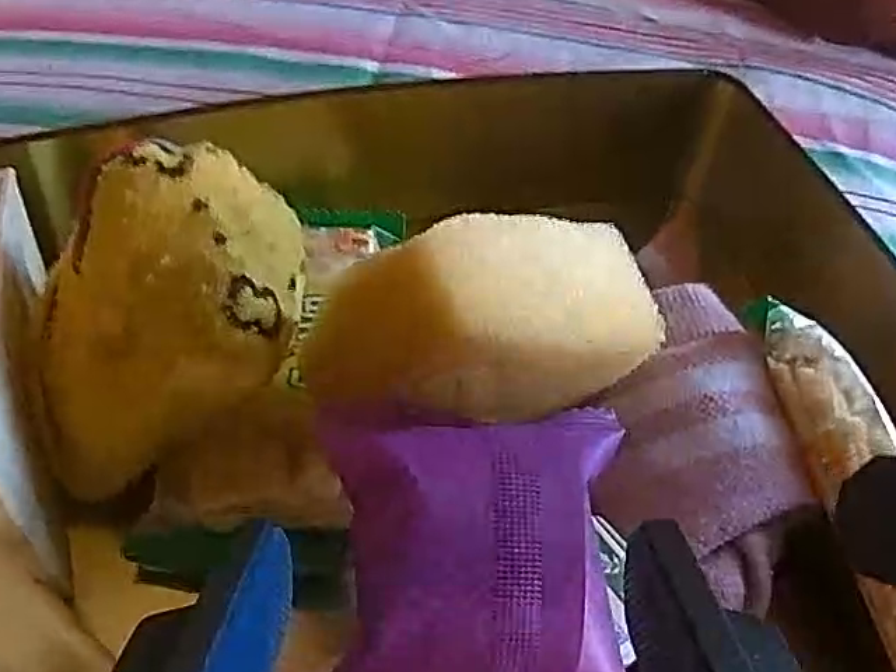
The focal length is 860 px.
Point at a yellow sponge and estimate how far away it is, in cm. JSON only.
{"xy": [489, 325], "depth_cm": 14.4}
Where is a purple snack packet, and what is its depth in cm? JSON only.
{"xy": [475, 576], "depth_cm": 12.9}
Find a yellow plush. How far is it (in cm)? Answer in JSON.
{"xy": [167, 340], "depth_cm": 16.0}
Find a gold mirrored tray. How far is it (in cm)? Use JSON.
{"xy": [826, 200], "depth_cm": 21.9}
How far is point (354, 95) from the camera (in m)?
0.227
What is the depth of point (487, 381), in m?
0.146
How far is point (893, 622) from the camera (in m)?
0.148
